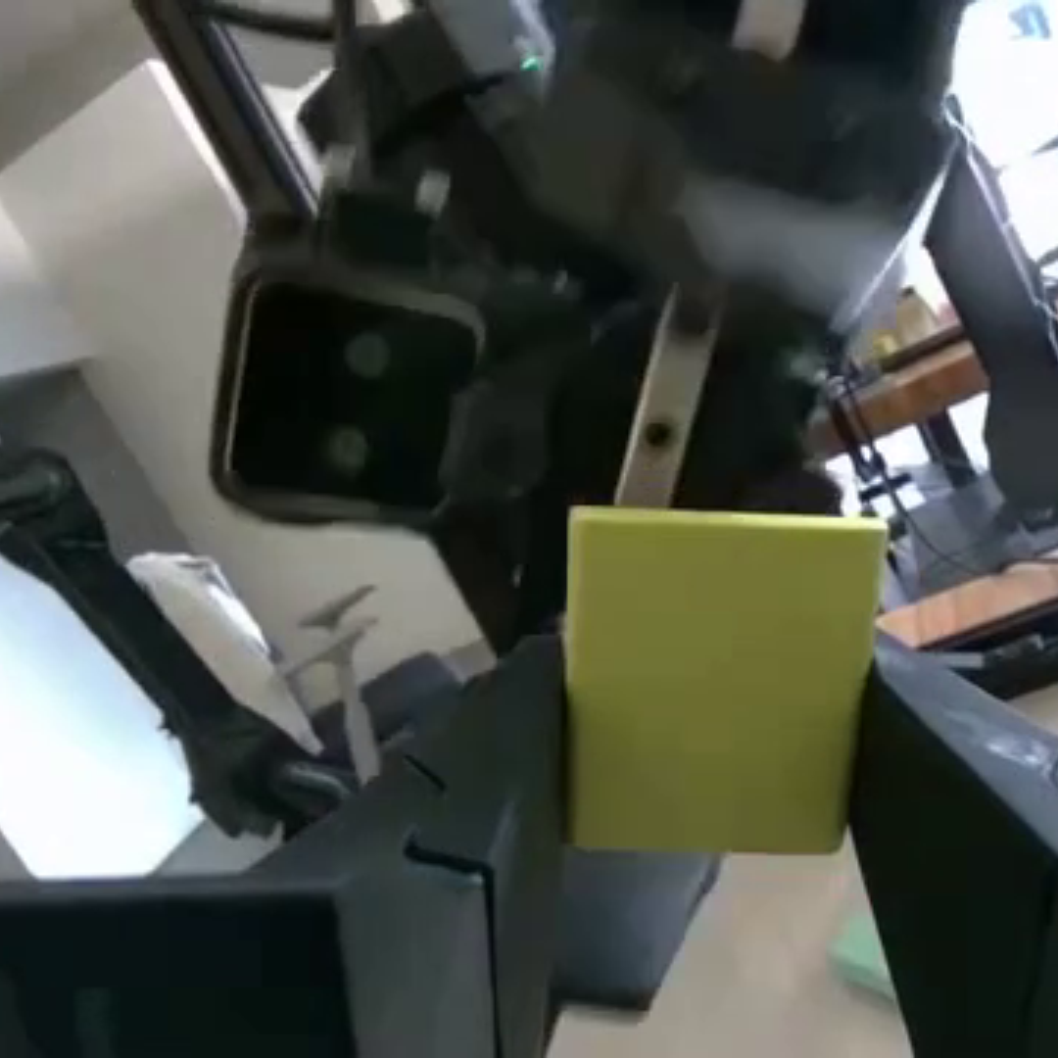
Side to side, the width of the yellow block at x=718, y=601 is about 3 cm.
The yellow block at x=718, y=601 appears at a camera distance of 9 cm.
